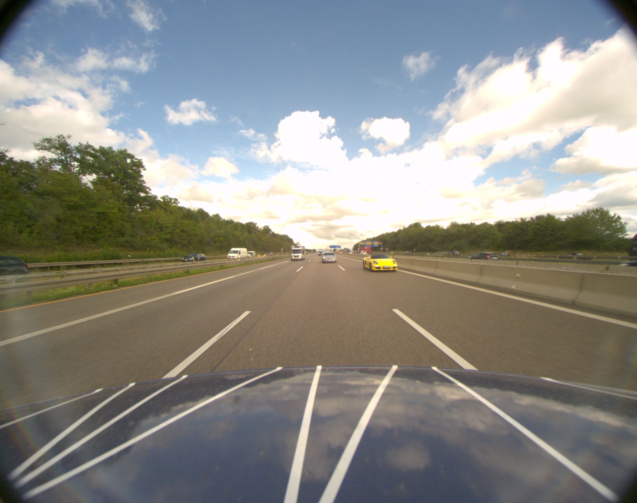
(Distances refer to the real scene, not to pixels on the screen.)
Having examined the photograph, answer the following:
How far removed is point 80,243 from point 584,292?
3817 centimetres

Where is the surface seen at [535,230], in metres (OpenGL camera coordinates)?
(47.04, 5.15, -48.85)

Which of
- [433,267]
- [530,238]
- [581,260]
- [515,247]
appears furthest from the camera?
[515,247]

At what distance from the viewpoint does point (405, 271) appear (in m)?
15.9

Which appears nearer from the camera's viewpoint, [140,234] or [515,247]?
[140,234]

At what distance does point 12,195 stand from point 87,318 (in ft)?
97.5

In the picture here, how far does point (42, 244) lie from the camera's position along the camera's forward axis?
20.8 metres

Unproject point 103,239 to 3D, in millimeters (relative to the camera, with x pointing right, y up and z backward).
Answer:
(-26615, 1734, -27525)

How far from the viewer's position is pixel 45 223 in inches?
854

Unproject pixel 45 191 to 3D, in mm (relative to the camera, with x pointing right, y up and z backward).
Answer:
(-29594, 6695, -24097)

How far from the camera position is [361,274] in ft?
47.7

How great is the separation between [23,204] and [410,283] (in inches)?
1341

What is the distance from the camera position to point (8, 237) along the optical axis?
1894 centimetres

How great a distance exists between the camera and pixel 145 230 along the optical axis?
35.8 metres

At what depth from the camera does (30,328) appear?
212 inches

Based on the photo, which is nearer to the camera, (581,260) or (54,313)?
(54,313)

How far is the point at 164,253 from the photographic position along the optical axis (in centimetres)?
3608

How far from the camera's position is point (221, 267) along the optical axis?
2289 centimetres

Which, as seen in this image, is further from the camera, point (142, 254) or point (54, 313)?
point (142, 254)

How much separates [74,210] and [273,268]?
24.8 metres

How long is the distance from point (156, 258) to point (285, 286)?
30624mm

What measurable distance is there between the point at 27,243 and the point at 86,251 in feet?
16.4

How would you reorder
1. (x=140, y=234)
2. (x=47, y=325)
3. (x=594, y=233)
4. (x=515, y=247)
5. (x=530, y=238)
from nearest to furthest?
(x=47, y=325) < (x=140, y=234) < (x=594, y=233) < (x=530, y=238) < (x=515, y=247)
